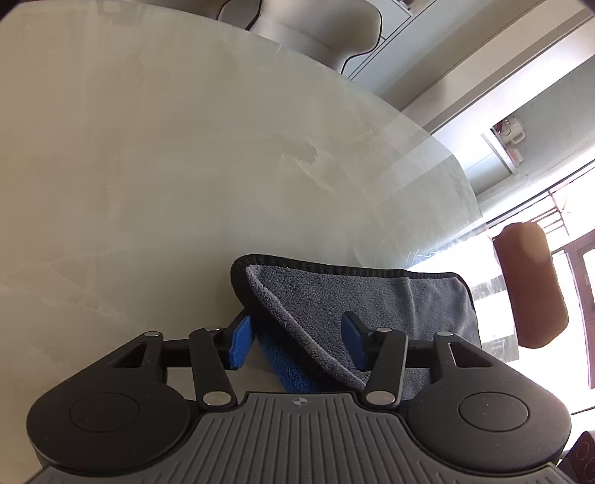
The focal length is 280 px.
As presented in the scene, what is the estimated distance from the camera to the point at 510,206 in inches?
71.50

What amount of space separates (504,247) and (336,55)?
36.10 inches

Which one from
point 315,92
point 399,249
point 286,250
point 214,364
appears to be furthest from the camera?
point 315,92

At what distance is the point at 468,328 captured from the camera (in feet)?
0.944

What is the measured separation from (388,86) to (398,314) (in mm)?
1367

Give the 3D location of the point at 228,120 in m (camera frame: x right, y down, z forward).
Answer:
(-0.057, -0.105, 0.207)

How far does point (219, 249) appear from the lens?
161 mm

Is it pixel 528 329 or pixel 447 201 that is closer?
pixel 447 201

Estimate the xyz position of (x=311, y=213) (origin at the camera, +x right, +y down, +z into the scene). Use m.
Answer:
(0.010, -0.027, 0.215)

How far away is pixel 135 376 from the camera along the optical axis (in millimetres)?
62

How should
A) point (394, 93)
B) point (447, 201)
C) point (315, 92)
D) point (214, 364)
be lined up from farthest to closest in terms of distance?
1. point (394, 93)
2. point (447, 201)
3. point (315, 92)
4. point (214, 364)

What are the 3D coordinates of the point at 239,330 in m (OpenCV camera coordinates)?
(-0.023, 0.032, 0.107)

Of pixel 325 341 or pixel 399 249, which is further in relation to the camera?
pixel 399 249

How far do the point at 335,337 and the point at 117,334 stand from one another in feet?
0.408

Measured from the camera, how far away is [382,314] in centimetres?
19.9

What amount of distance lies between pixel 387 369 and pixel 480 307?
0.364 m

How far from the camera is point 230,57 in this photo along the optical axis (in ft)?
0.809

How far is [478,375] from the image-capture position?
6.0cm

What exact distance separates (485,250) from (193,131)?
51.7 centimetres

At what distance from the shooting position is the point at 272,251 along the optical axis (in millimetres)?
180

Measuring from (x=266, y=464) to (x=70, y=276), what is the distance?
12.9 centimetres

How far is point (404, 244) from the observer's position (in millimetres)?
274

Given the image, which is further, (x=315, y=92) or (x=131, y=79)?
(x=315, y=92)
